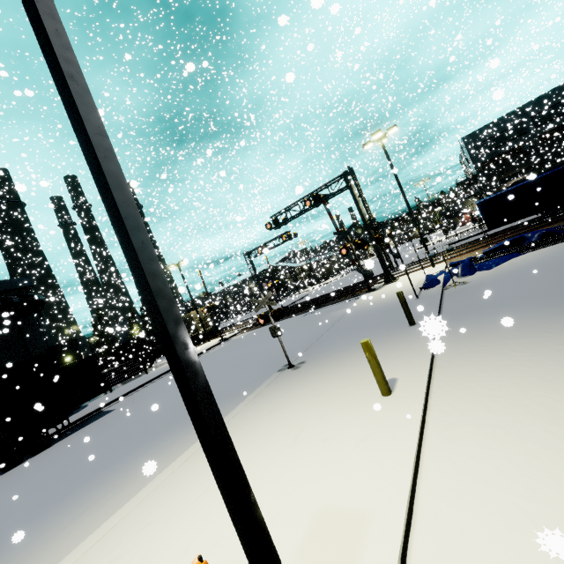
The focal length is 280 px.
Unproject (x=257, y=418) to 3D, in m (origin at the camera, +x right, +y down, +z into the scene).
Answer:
(-0.60, 3.40, 7.04)

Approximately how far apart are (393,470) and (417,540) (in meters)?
0.85

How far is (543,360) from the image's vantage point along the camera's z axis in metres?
4.96

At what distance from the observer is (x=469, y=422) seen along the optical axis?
166 inches

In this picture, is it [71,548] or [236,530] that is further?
[71,548]

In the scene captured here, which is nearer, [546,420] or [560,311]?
[546,420]

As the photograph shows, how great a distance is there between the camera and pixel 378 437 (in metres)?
4.47

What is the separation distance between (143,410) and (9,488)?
497 cm

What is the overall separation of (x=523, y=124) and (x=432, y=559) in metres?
63.9

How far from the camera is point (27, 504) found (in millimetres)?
8273

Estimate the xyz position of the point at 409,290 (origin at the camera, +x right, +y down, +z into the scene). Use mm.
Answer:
(6844, 450, 15156)

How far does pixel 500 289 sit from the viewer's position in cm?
968

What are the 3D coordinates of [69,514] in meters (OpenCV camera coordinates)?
(-5.05, 5.51, 6.70)

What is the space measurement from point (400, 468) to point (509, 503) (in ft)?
3.76

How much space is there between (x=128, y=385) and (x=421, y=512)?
25860mm

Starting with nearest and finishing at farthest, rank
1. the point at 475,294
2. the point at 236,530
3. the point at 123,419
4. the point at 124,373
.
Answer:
1. the point at 236,530
2. the point at 475,294
3. the point at 123,419
4. the point at 124,373

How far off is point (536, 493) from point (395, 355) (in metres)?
4.52

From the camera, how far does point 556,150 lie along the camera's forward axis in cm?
4444

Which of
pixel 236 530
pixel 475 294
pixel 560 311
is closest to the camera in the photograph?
pixel 236 530

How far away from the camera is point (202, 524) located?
416 centimetres

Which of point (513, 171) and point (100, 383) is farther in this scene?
point (513, 171)

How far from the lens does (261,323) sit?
33.6ft

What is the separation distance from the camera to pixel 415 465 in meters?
3.72
